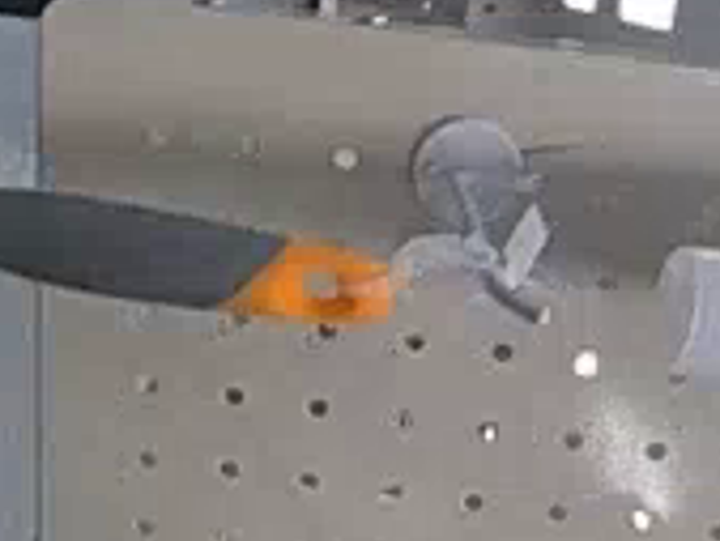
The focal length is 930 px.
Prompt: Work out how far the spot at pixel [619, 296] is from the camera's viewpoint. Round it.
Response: 0.30 m

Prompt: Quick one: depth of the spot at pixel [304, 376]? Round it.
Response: 0.31 m

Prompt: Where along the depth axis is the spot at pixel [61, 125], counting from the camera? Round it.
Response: 0.29 m

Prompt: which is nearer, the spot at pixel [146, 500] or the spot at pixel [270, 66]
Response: the spot at pixel [270, 66]

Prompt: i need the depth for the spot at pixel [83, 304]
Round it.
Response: 0.31 m

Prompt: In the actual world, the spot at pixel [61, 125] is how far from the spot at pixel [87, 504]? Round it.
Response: 0.14 m

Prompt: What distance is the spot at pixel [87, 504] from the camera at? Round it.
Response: 0.33 m

